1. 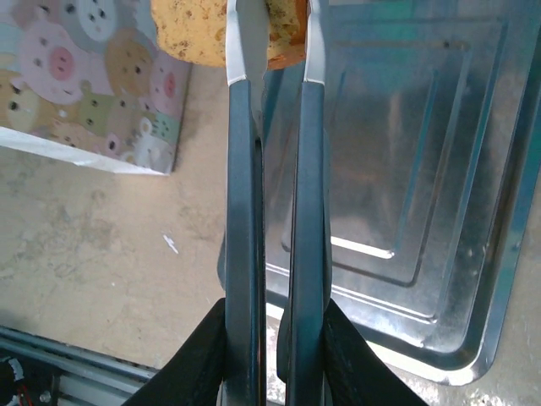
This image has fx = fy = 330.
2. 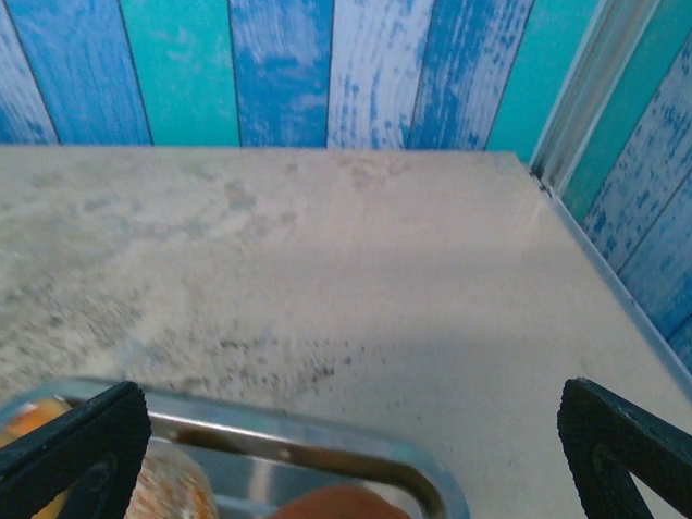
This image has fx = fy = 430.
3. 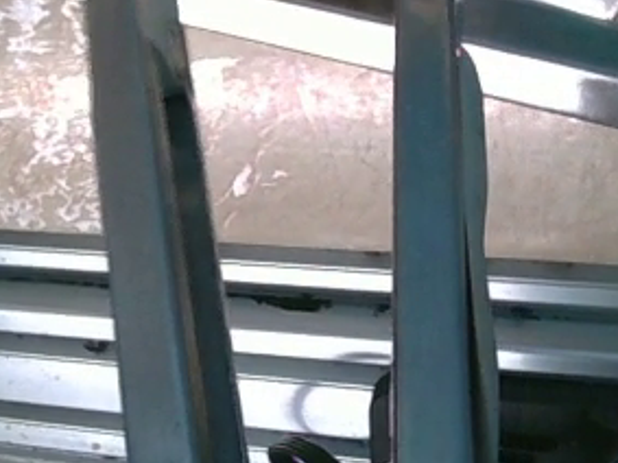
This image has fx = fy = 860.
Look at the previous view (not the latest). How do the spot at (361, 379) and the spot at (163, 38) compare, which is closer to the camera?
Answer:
spot at (361, 379)
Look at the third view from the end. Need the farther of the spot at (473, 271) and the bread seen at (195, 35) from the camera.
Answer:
spot at (473, 271)
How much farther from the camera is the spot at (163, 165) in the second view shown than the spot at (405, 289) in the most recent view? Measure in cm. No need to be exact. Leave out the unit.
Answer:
34
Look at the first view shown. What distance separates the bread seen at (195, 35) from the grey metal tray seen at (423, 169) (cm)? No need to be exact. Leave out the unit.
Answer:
22
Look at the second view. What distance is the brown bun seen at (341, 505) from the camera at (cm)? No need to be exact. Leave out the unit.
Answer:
19
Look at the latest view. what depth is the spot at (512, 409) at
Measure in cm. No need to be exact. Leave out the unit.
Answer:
24
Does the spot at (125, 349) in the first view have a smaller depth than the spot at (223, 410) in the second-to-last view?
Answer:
no
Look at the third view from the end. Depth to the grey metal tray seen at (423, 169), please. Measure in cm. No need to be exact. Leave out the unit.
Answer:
29
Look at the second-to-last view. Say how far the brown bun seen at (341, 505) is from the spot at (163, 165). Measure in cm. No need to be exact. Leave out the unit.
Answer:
36
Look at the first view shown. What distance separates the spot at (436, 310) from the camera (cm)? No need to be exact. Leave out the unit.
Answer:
28
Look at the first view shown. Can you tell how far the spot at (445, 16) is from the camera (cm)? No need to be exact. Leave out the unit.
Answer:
30
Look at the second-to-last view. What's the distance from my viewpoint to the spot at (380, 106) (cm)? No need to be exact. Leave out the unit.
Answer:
46
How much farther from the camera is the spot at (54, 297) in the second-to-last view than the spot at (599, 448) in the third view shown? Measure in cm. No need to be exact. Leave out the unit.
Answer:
6
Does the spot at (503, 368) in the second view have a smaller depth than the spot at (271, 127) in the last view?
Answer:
no
